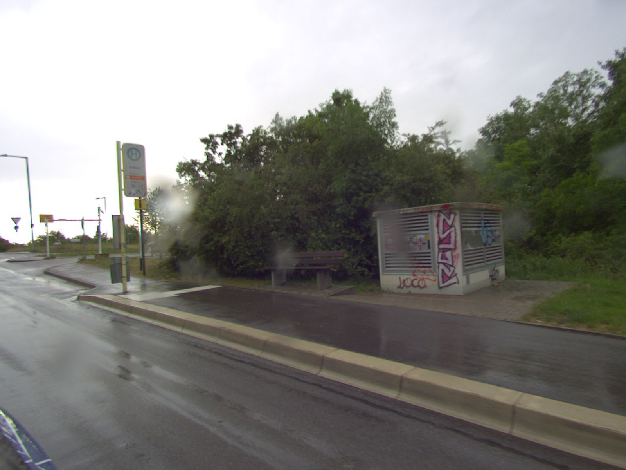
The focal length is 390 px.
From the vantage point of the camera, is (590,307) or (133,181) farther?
(133,181)

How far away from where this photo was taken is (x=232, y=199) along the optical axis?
10.6 metres

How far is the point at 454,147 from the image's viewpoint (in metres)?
12.6

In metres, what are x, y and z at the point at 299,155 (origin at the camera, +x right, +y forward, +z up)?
(-0.52, 14.58, 2.88)

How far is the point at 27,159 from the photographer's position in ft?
115

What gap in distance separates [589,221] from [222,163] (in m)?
13.9

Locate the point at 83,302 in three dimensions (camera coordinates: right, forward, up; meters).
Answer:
(-5.24, 9.06, -1.51)

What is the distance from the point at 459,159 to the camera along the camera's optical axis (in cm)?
1228

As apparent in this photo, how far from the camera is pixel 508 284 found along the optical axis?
846cm

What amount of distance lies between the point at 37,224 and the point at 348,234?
27.2 m

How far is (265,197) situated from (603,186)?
1195cm

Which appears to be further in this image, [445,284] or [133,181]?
[133,181]

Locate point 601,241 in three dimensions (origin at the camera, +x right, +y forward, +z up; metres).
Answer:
(9.89, 13.16, -0.20)

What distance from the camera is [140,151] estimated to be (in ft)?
33.2

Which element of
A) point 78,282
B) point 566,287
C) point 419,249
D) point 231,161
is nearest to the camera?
point 566,287

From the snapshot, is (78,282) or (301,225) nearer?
(301,225)

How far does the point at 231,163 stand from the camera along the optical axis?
15.1m

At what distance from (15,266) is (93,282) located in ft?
34.3

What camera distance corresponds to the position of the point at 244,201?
34.9 feet

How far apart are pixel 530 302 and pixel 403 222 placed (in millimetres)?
3238

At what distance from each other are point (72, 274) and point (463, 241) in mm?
13644

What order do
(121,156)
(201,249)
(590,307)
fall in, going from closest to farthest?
(590,307), (121,156), (201,249)

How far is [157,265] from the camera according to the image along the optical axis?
47.0 feet
